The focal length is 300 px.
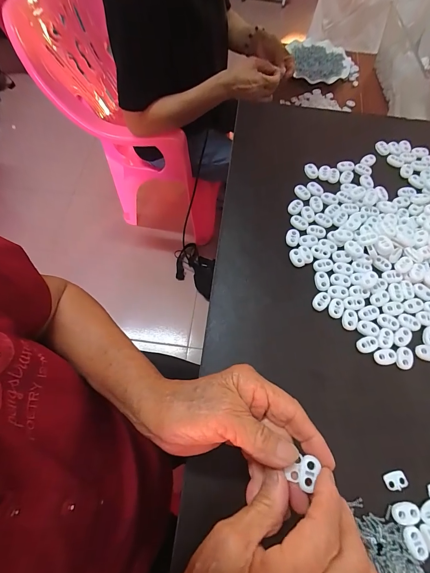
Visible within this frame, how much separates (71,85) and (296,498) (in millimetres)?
1060

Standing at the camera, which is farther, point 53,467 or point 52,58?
point 52,58

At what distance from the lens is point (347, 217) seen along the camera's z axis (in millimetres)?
371

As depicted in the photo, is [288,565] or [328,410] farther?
[328,410]

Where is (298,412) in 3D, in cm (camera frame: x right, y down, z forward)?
(6.1, 9.1, 21.9)

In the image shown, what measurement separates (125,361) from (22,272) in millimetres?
131

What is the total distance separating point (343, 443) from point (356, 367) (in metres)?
0.072

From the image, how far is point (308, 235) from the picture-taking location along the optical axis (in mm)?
358

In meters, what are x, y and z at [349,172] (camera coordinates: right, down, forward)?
(0.179, -0.151, 0.400)

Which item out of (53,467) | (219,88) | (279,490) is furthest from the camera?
(219,88)

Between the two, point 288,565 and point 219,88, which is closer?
point 288,565

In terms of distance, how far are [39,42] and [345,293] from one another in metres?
1.001

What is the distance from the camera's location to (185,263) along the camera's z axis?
46.26 inches

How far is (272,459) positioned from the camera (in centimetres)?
20.3

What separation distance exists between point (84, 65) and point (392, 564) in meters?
1.259

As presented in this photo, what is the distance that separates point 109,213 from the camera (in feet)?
4.194

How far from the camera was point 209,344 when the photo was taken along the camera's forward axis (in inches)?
12.40

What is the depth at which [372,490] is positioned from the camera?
263mm

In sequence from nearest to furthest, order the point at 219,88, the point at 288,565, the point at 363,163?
the point at 288,565 → the point at 363,163 → the point at 219,88

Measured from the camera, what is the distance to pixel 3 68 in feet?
5.344

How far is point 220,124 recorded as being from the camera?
2.915 ft

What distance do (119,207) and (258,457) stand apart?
1226 millimetres

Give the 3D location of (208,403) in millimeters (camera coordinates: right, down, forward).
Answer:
(-4, 80, 206)
